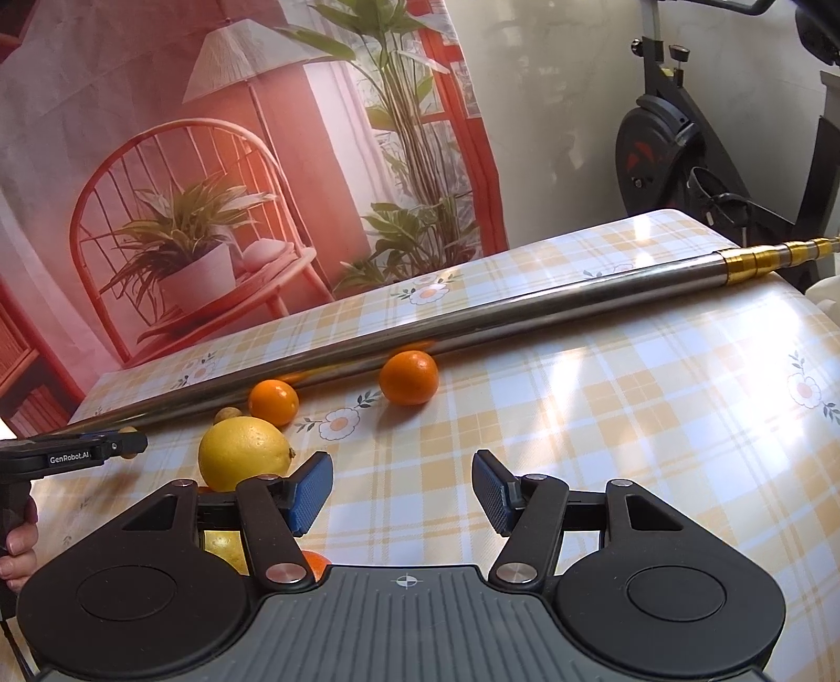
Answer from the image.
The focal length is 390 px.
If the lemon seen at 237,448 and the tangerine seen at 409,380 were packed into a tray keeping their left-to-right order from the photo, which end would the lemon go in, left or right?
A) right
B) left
B

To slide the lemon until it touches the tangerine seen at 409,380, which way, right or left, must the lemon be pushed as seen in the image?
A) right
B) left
A

